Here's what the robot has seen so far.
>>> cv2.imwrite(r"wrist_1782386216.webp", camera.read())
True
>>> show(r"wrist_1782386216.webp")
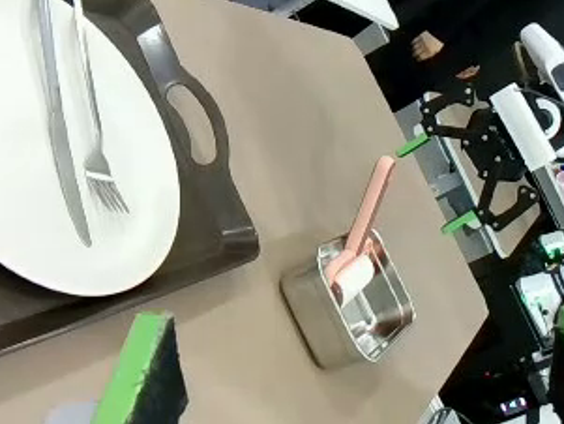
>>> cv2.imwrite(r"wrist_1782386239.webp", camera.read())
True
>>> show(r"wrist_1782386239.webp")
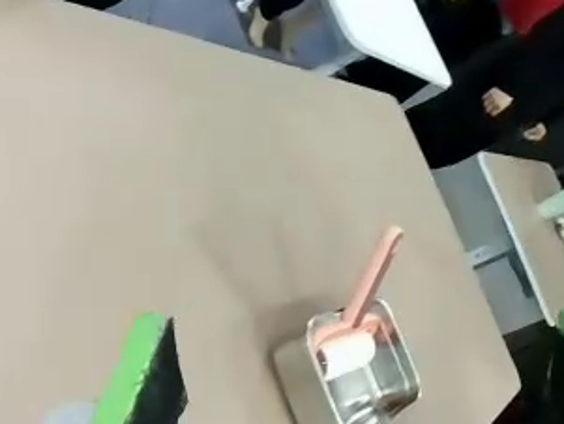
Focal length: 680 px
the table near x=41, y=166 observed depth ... 51.3cm
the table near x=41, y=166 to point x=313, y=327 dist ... 28.5cm
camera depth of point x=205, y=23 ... 257.7cm
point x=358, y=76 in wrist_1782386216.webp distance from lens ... 118.2cm
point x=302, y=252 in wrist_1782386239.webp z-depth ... 76.5cm
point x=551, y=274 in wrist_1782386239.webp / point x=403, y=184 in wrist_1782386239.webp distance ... 123.7cm
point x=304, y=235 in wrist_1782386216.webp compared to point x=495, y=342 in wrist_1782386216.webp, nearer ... point x=304, y=235 in wrist_1782386216.webp
